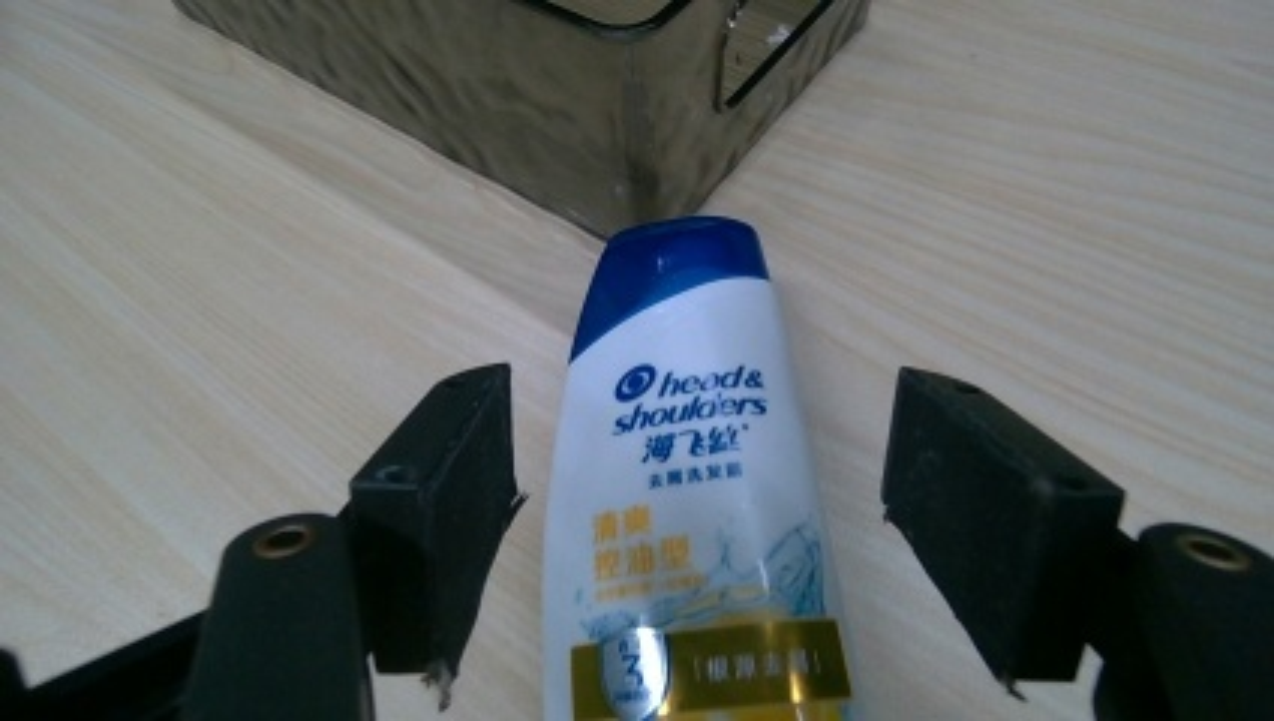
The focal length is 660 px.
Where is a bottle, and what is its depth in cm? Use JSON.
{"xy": [692, 605], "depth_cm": 11.8}
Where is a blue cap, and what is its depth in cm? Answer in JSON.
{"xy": [677, 253], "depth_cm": 16.0}
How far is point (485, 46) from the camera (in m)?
0.165
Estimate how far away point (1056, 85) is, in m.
0.229
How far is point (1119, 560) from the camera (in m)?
0.066
